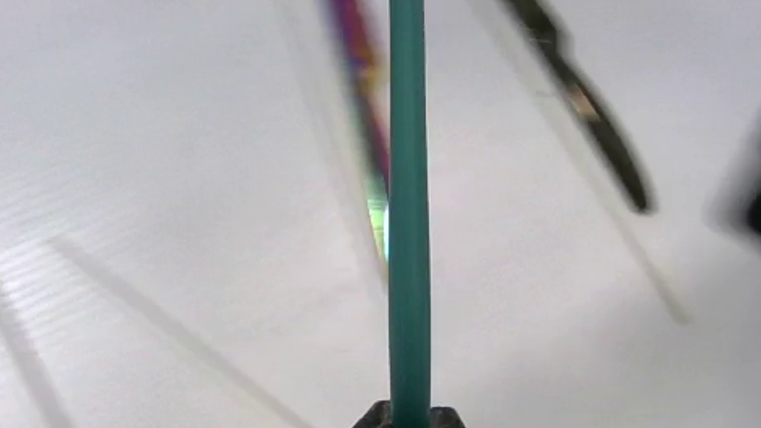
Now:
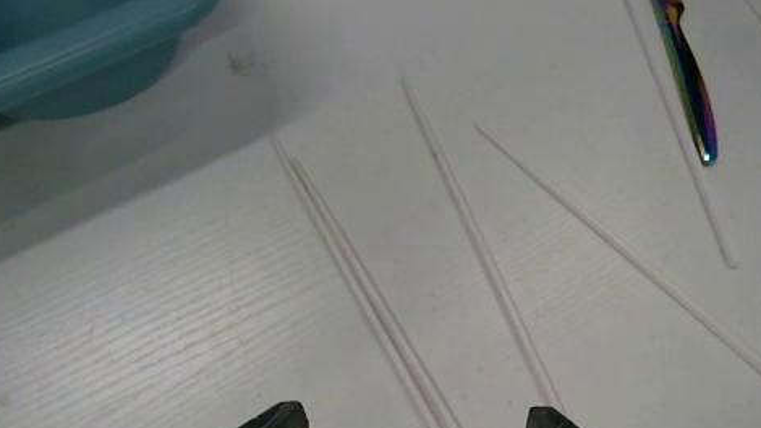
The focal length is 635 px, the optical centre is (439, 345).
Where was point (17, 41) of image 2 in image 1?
out of view
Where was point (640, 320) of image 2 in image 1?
out of view
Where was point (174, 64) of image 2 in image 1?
out of view
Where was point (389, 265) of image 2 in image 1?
out of view
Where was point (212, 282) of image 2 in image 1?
out of view
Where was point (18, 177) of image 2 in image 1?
out of view
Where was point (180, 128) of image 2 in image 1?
out of view
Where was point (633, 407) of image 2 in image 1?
out of view
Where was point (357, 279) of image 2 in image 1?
out of view
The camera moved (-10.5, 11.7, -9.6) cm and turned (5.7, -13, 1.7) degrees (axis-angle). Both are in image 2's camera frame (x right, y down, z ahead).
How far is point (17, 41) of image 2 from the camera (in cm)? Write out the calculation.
Same point in image 1: out of view, so can't triangulate
Depth ≈ 33.1 cm
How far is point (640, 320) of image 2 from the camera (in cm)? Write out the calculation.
Same point in image 1: out of view, so can't triangulate
Depth ≈ 37.0 cm
